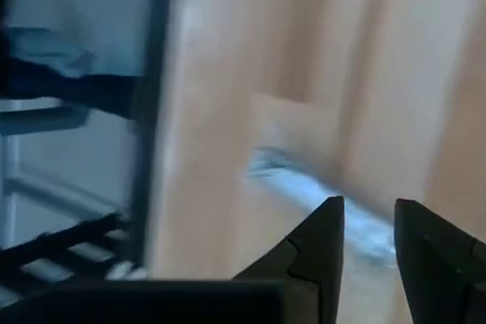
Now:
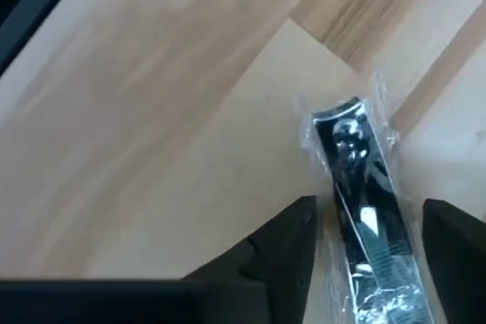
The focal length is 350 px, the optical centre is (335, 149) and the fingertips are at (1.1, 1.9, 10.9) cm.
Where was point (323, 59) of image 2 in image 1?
[289, 108]
